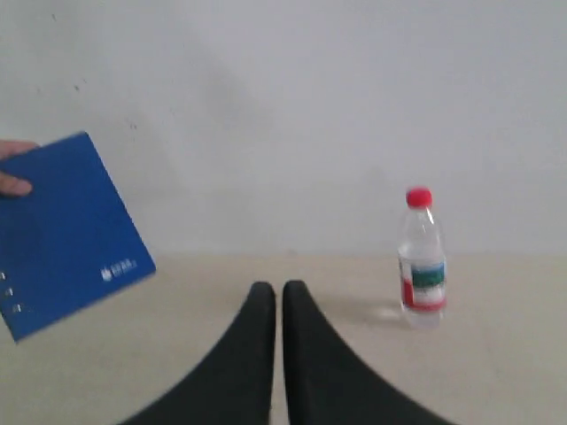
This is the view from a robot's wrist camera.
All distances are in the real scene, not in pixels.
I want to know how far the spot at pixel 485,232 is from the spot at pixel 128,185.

Approximately 0.725 m.

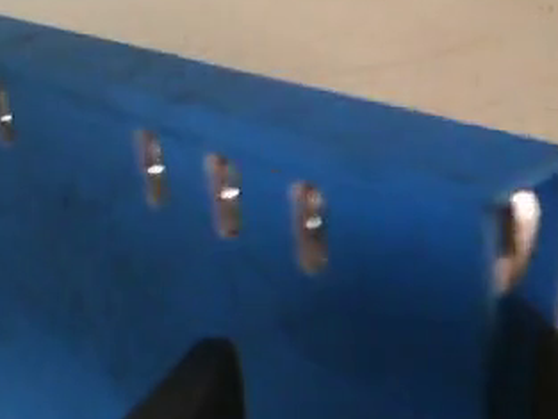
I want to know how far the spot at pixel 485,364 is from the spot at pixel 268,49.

Approximately 0.165 m.

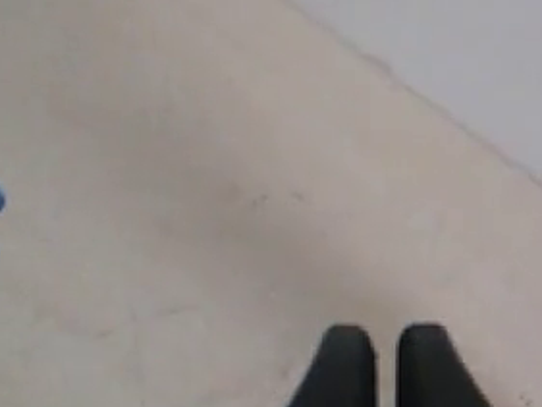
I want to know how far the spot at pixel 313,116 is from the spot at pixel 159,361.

Approximately 0.190 m.

